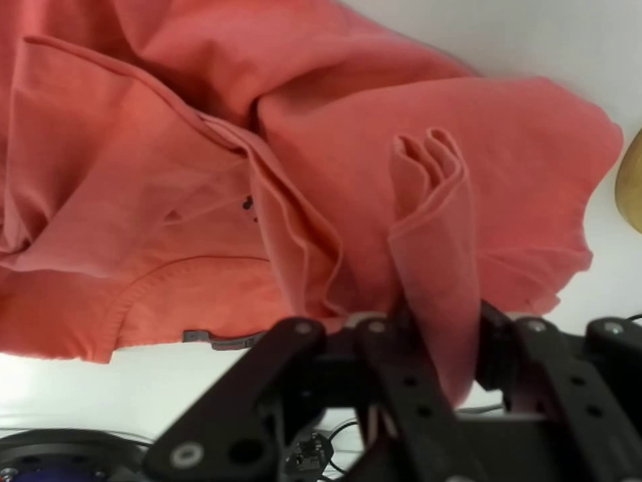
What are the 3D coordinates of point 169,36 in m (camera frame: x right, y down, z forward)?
(-0.066, -0.089, 0.216)

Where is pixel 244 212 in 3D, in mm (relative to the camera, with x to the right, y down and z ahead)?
(-49, -18, 314)

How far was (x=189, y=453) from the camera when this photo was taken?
0.086 m

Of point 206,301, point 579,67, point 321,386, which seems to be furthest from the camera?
point 206,301

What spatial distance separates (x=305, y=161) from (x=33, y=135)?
0.399 feet

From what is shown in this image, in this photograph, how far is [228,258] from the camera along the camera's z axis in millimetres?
338

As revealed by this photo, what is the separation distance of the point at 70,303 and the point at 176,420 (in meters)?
0.286

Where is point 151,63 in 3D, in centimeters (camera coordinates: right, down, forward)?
(-7.6, -7.9, 22.2)

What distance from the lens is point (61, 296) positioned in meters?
0.335

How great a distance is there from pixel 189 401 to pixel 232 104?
0.325 m

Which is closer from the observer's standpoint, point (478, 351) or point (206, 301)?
point (478, 351)

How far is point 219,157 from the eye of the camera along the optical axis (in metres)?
0.237

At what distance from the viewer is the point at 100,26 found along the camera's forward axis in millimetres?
211

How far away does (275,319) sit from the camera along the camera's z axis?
0.391m

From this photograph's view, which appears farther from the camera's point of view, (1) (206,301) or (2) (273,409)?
(1) (206,301)

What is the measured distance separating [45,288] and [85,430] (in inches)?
8.32

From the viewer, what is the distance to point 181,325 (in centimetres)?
38.0

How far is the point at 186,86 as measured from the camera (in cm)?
23.3

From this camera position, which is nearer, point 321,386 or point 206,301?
point 321,386

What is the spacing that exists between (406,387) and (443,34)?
0.221m

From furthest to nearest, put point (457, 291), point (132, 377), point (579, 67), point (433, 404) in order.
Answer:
point (132, 377) → point (579, 67) → point (457, 291) → point (433, 404)

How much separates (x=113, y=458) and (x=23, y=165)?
1.188ft

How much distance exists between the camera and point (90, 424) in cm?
46.9
